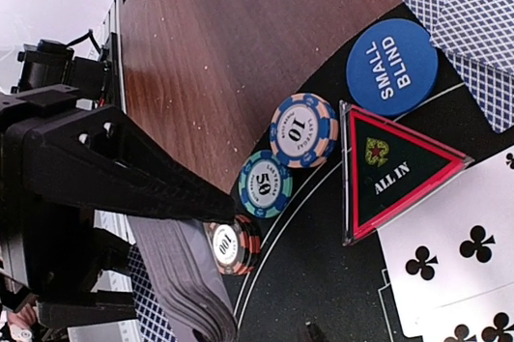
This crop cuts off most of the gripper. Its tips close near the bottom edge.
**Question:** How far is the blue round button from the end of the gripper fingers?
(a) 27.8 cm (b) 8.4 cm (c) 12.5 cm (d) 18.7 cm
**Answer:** (c) 12.5 cm

